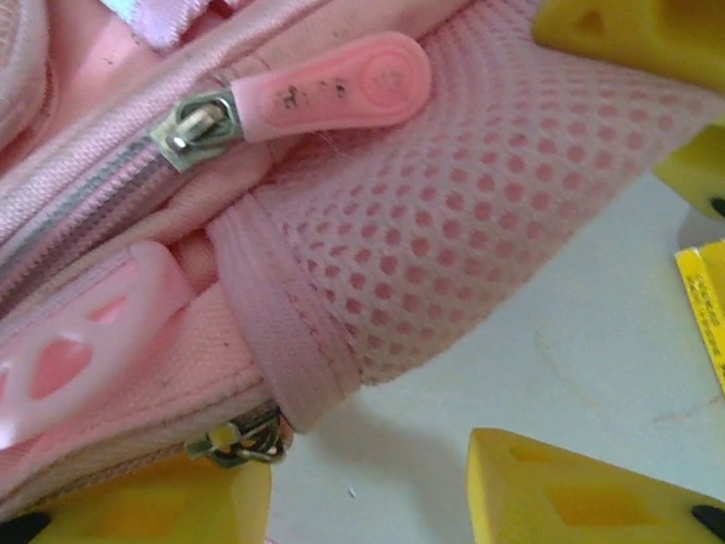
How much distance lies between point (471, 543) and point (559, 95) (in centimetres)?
13.4

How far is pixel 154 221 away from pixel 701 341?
0.180m

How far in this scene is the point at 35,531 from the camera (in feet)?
0.203

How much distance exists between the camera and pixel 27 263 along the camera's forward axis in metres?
0.074

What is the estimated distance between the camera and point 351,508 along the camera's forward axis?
0.153m

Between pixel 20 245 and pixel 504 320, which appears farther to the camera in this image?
pixel 504 320

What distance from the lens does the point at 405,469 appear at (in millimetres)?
157

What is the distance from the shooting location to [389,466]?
0.157m

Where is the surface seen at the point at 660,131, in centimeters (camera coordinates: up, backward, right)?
(1.7, -6.4, 3.6)

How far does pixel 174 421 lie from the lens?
6.6 cm

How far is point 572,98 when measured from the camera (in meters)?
0.067

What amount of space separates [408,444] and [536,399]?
0.142 ft

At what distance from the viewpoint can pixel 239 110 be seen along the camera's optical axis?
0.233 ft

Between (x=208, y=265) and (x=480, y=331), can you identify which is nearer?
(x=208, y=265)

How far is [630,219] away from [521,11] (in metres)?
0.128

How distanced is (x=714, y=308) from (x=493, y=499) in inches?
5.36

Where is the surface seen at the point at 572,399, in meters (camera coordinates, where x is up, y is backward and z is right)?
(-0.041, -0.168, 0.067)

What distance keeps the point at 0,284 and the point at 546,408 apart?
0.149 meters

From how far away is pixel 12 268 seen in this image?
74mm

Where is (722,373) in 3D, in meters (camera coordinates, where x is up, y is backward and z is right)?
(-0.033, -0.173, 0.118)
